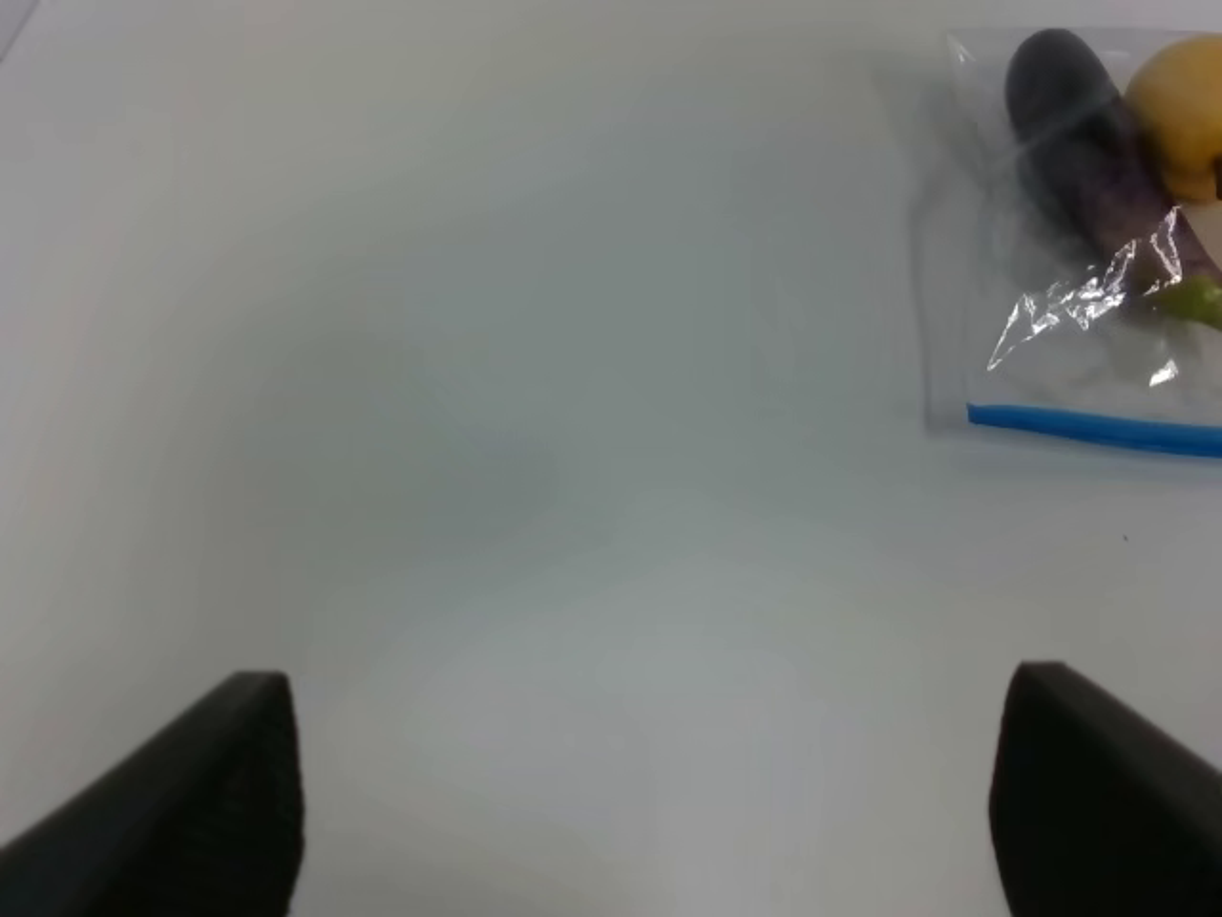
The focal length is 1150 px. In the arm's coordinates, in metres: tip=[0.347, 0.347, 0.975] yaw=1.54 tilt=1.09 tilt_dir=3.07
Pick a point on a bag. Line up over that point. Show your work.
Bag: at (1077, 249)
Spot straight below the gripper: below the image
Offset right in the image: about 0.211 m
Offset up in the image: about 0.336 m
Image right, in the arm's axes = (cos(yaw), sin(yaw)) = (cos(1.54), sin(1.54)) = (0.031, 1.000)
Image up, in the arm's axes = (-sin(yaw), cos(yaw)) = (-1.000, 0.031)
Move = offset right * image right + offset up * image up = 0.211 * (0.031, 1.000) + 0.336 * (-1.000, 0.031) = (-0.329, 0.221) m
New position = tip + move = (0.347, 0.347) + (-0.329, 0.221) = (0.018, 0.568) m
Length of the move = sqrt((-0.329)^2 + 0.221^2) = 0.396 m
Already lined up (within 0.02 m)? 0.396 >= 0.02, so no
